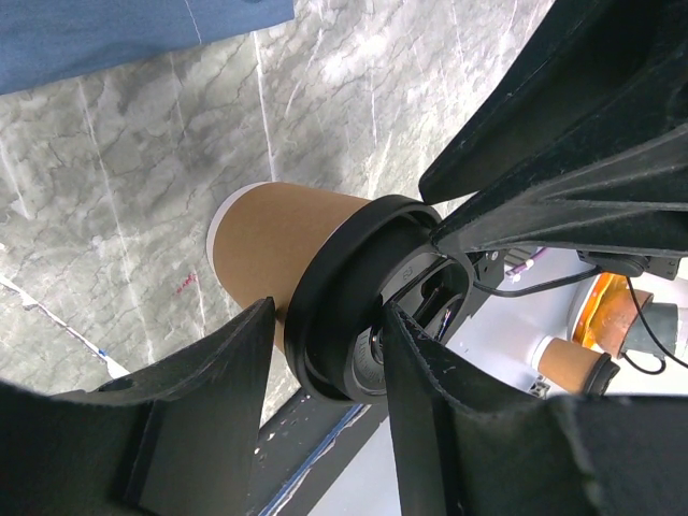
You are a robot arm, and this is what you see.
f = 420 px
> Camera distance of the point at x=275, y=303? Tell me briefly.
Approximately 153 millimeters.
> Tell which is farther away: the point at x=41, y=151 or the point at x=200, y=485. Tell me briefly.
The point at x=41, y=151, by depth.
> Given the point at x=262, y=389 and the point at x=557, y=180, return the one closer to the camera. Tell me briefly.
It looks like the point at x=557, y=180 is nearer.
